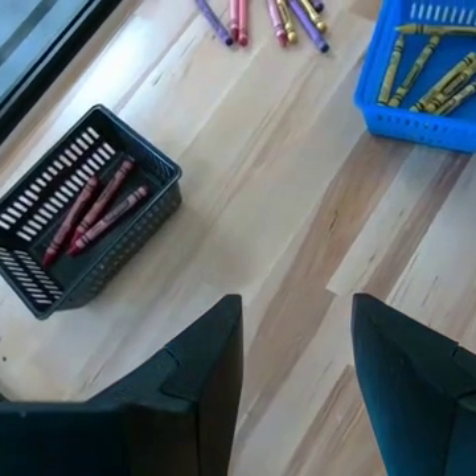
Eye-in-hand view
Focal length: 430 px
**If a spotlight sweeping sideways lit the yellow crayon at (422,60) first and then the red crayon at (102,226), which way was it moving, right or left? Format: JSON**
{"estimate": "left"}

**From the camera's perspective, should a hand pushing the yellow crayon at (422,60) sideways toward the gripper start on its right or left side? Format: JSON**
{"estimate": "right"}

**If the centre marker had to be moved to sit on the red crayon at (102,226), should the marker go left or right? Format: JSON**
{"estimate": "left"}

